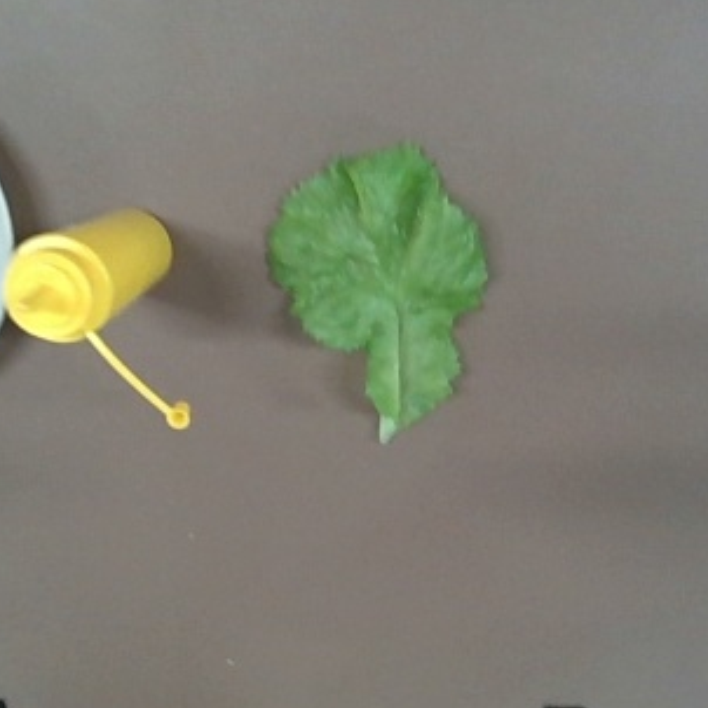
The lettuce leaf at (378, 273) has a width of 11.3 cm.
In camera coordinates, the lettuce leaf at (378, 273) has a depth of 51.2 cm.
